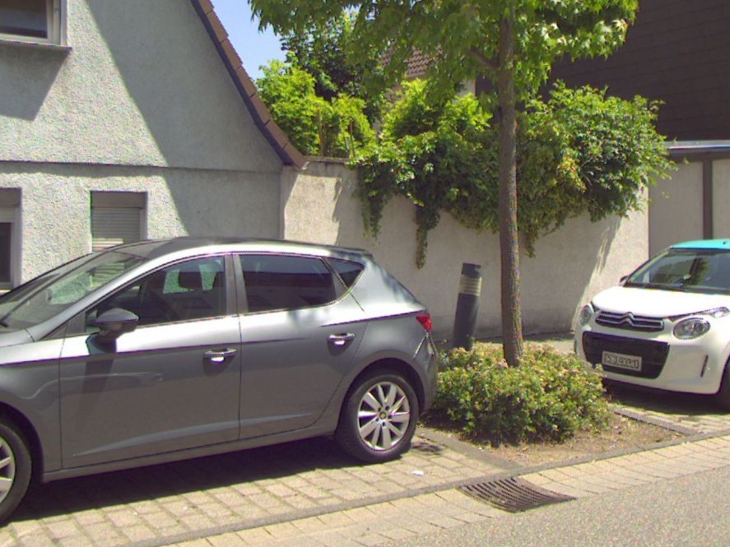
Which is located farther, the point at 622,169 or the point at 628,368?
the point at 622,169

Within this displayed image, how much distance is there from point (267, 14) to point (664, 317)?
4.35 metres

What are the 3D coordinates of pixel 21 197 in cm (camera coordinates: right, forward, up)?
(-357, 808, 75)

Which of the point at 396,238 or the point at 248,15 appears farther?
the point at 396,238

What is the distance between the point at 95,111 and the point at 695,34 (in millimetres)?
12425

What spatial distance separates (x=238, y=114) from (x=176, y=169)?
1011 millimetres

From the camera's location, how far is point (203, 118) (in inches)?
362

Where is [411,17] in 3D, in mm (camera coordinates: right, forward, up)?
(367, 6503, 1996)

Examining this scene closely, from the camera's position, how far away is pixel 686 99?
16.4 m

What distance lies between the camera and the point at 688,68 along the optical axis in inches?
642

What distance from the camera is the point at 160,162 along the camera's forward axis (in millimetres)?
8928

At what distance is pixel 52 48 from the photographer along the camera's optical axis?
809 cm

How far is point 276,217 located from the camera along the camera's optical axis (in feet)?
32.2

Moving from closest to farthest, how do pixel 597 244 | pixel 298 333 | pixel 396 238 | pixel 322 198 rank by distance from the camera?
pixel 298 333 → pixel 322 198 → pixel 396 238 → pixel 597 244

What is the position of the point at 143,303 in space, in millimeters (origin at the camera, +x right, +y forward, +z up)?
(-1660, 5961, -223)

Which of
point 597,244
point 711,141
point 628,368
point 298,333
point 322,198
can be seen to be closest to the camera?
point 298,333

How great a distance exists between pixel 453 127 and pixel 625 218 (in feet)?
10.9

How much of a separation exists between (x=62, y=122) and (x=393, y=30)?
12.0 ft

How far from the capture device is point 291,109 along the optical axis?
11.6m

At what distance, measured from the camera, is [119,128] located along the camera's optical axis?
339 inches

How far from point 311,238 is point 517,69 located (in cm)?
340

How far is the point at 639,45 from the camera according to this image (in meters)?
17.1

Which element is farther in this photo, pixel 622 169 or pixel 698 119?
pixel 698 119
